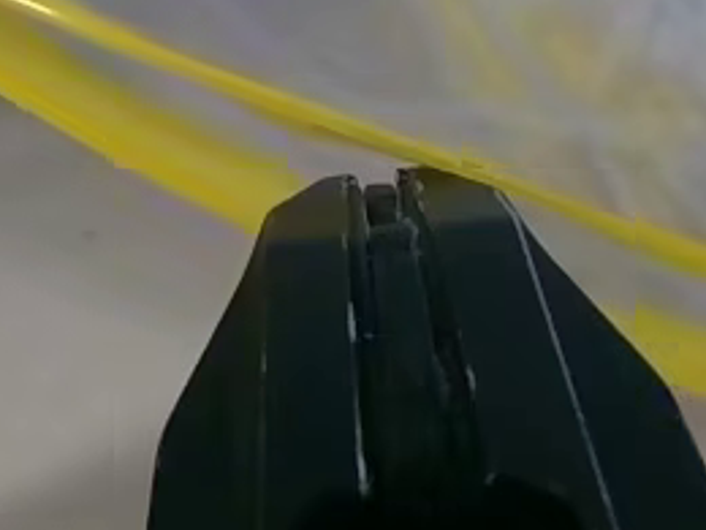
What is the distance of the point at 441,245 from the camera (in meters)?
0.075

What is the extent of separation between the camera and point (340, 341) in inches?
2.71

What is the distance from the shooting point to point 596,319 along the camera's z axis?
0.072 m

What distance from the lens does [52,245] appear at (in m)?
0.152

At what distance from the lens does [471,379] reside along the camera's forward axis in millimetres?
65

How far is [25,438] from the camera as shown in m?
0.137

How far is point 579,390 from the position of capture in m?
0.067

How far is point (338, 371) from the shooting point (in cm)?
6.7
